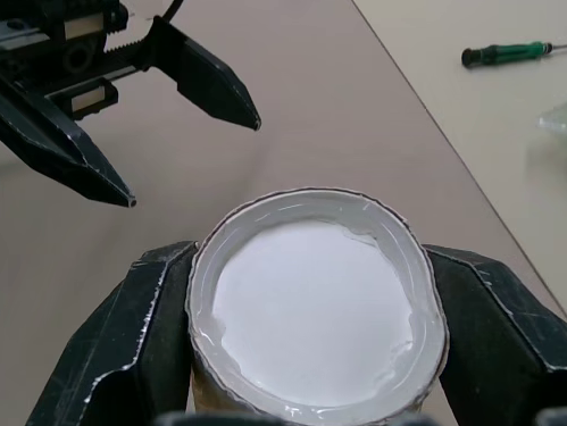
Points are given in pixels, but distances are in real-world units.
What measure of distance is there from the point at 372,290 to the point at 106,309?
48 millimetres

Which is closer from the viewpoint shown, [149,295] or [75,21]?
[149,295]

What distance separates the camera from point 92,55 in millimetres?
208

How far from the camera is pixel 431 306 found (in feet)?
0.27

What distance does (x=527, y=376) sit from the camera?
2.38 inches

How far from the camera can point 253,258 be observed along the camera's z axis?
8.9 cm

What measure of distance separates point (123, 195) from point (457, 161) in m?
0.28

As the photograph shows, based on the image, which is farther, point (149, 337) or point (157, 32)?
point (157, 32)

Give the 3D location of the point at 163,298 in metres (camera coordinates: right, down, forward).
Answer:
(-0.020, 0.014, 0.073)

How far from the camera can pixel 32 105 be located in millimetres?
163

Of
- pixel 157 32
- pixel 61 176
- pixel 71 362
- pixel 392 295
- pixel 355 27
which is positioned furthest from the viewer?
pixel 355 27

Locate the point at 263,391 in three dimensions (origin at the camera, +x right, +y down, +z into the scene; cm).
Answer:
(-0.3, 3.0, 7.3)

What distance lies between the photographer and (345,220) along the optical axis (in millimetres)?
96

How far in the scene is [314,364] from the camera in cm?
7.8

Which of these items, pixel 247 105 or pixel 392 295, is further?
pixel 247 105

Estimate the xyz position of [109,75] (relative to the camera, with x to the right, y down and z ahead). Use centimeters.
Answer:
(-8.6, -6.8, 22.3)

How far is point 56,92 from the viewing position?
19.6 cm

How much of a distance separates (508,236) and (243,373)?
28.7 cm

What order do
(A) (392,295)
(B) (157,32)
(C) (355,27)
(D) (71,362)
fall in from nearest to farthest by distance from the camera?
1. (D) (71,362)
2. (A) (392,295)
3. (B) (157,32)
4. (C) (355,27)

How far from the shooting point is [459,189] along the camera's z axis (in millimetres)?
339

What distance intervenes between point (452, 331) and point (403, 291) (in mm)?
11

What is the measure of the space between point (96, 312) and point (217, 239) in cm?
3.0

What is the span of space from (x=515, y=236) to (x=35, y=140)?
0.29m
